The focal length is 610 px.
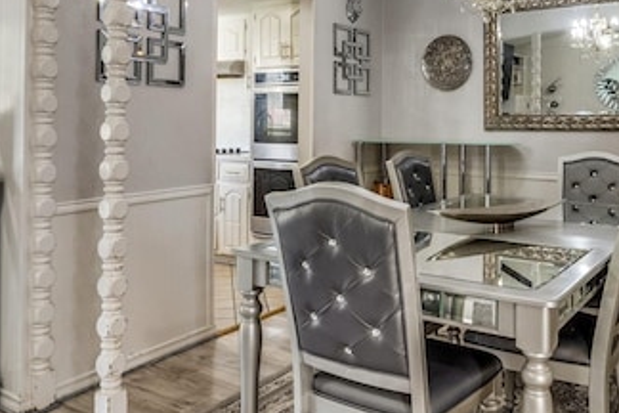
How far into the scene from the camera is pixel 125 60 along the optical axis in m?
2.37

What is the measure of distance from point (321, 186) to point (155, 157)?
1873 millimetres

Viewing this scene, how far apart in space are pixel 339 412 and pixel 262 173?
11.5 feet

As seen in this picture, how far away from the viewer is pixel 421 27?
16.0 ft

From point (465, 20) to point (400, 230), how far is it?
11.9 feet

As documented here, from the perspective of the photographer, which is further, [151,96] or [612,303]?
[151,96]

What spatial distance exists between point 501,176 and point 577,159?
3.53 feet

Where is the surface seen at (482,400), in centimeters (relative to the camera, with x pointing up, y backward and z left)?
(-60, -195, -54)

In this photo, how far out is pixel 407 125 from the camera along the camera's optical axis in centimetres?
503

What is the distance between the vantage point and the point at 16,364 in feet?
9.12

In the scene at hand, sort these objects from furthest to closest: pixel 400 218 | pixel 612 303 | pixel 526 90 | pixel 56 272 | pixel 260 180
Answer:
pixel 260 180 > pixel 526 90 > pixel 56 272 > pixel 612 303 > pixel 400 218

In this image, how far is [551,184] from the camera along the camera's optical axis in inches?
172

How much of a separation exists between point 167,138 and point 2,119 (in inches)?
32.9

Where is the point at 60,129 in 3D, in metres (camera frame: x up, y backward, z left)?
(0.36, -2.82, 1.13)

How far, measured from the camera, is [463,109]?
4751mm

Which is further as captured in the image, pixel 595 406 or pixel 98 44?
pixel 98 44

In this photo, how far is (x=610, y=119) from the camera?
4062 mm

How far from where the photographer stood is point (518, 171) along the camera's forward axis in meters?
4.50

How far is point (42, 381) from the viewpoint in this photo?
2.80m

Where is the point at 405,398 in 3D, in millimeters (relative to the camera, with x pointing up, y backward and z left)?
(-516, -1718, -268)

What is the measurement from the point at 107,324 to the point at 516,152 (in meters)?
3.21

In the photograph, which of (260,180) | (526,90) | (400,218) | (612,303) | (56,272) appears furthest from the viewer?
(260,180)
